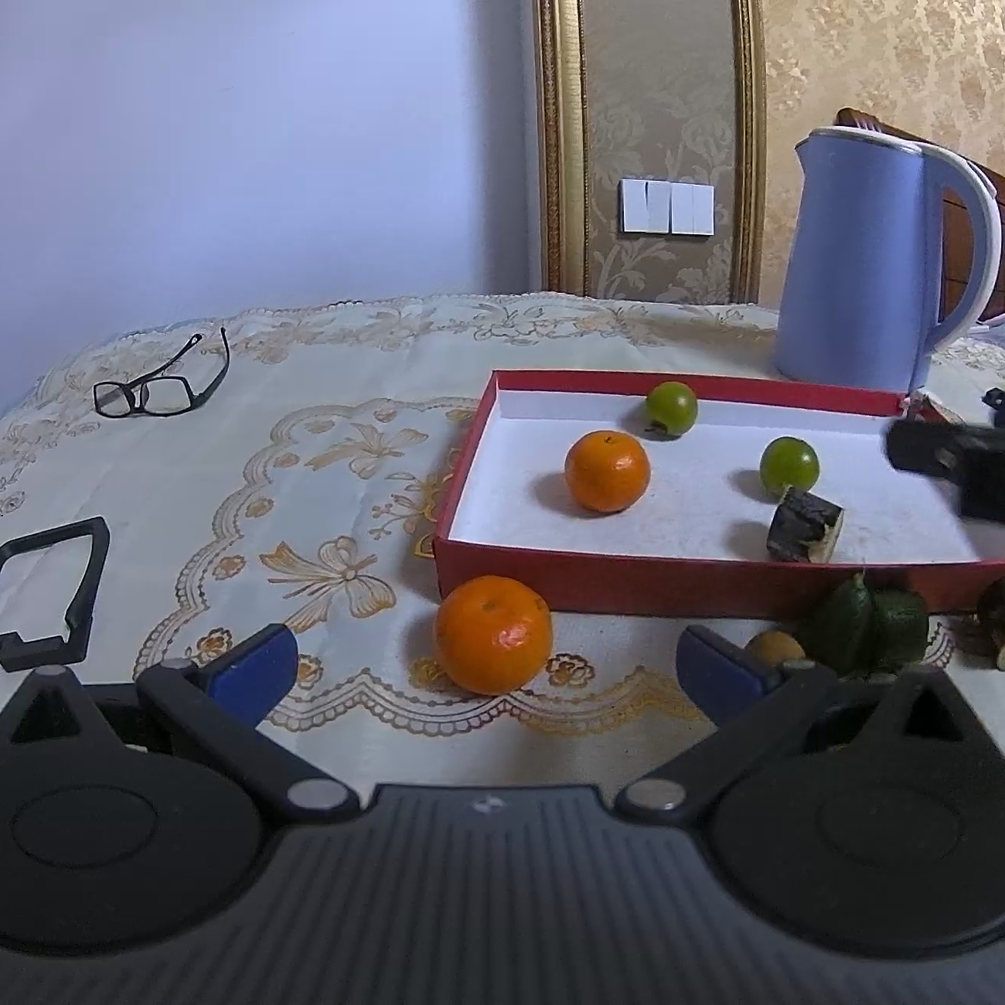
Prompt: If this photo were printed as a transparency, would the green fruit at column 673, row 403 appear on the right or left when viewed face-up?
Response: right

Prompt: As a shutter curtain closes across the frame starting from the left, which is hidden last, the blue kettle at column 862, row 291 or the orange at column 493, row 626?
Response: the blue kettle

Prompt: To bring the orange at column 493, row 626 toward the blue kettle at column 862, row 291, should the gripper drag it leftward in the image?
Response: no

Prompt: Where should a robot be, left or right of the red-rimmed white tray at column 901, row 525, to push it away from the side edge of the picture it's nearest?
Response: right

